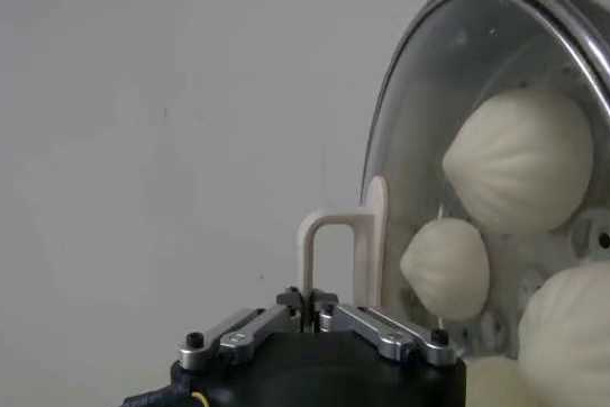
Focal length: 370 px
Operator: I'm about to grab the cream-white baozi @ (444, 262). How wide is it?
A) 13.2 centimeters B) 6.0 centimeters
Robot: B) 6.0 centimeters
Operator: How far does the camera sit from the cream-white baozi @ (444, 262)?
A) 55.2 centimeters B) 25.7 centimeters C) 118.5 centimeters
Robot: B) 25.7 centimeters
